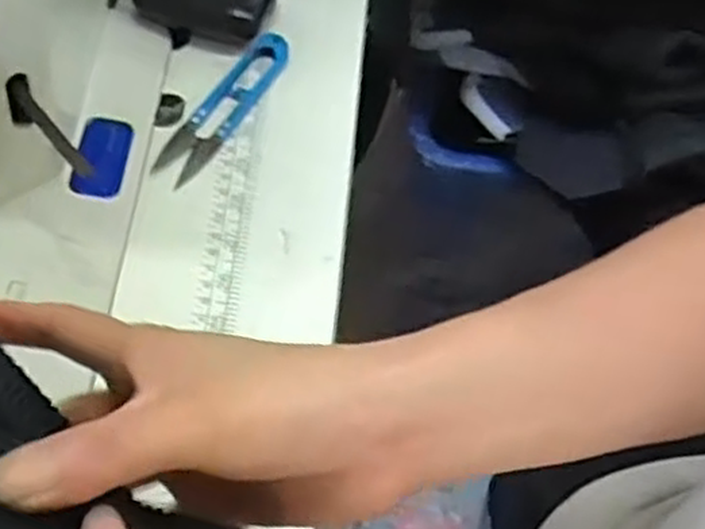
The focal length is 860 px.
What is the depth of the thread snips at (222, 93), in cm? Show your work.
Endpoints: (276, 33), (155, 173)
True span ≈ 10.8 cm
Span in pixels = √((276 − 155)² + (173 − 33)²) = 185 px
Depth = focal length × true span ÷ span in pixels = 860 × 10.8 ÷ 185 = 50.2 cm
